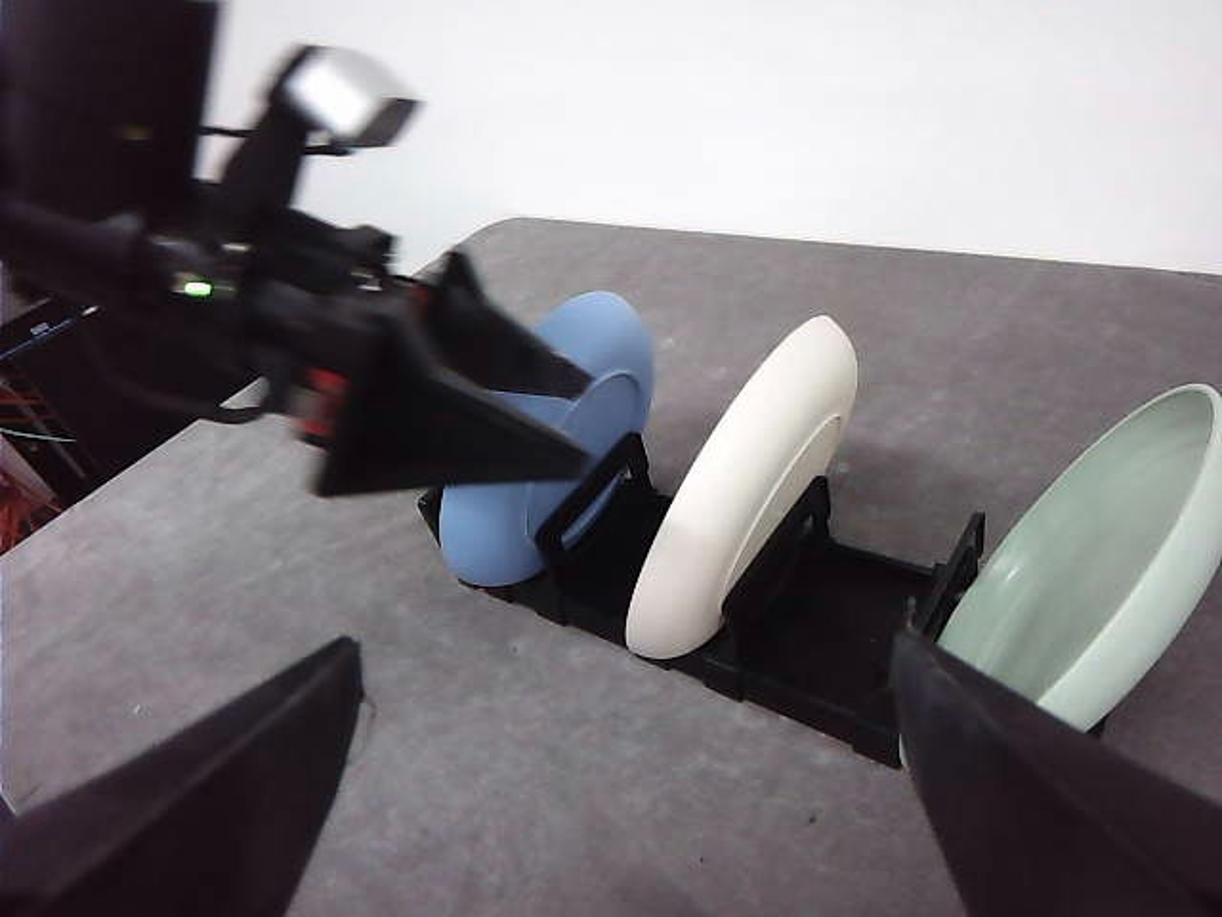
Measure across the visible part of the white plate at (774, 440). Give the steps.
True size ≈ 18.1 cm
Opposite edges: (633, 651), (846, 336)
Size in pixels = √((846 - 633)² + (651 - 336)²) = 380 px
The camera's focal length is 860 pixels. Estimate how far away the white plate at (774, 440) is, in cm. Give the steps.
Depth = focal length · true size / size in pixels = 860 · 18.1 / 380 = 41.0 cm
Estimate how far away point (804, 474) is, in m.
0.439
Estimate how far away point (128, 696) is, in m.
0.606
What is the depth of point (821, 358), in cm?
39.4
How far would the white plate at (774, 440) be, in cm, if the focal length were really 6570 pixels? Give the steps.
Depth = focal length · true size / size in pixels = 6570 · 18.1 / 380 = 312.9 cm
